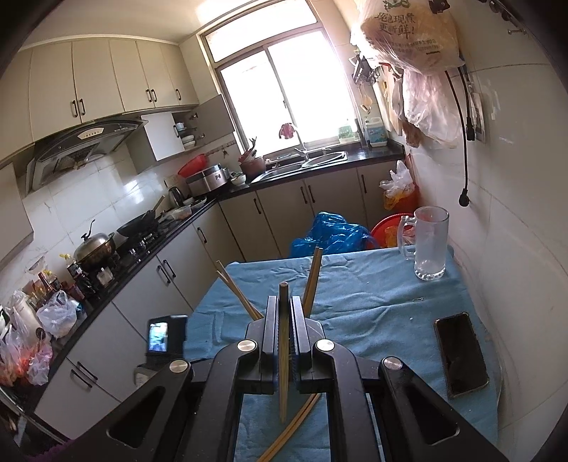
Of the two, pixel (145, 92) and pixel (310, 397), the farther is pixel (145, 92).
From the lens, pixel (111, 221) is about 1.27 m away.
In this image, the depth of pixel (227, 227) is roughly 1.80 m.
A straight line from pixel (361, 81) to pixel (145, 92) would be 1.68 m long.
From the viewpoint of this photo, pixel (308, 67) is 1.45 m away.
